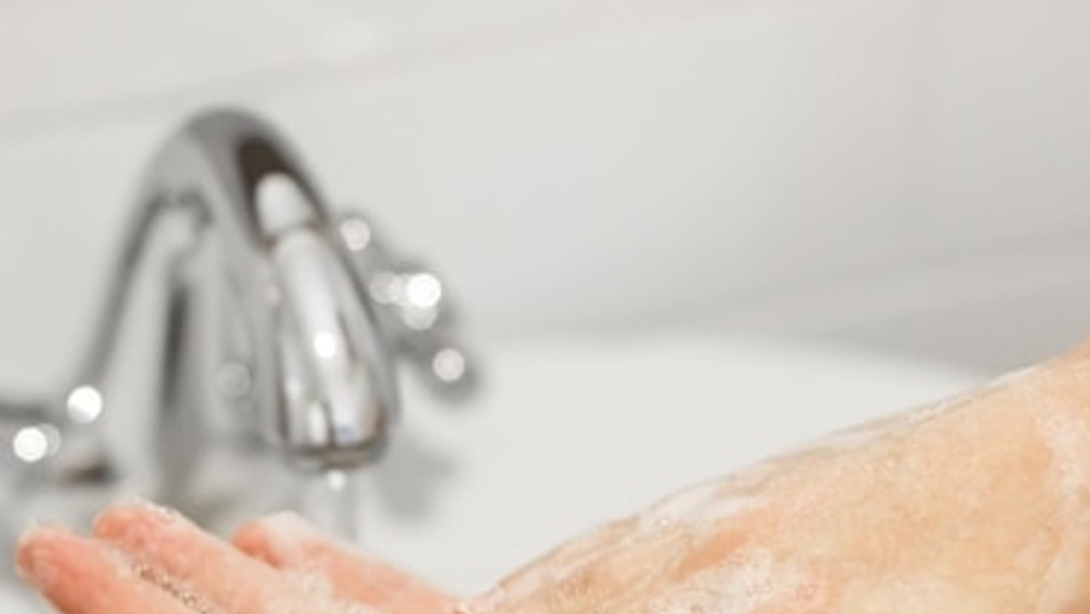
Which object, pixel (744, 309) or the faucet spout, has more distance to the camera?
pixel (744, 309)

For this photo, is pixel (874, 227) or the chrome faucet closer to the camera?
the chrome faucet

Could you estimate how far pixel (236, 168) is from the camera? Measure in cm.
around 83.0 cm

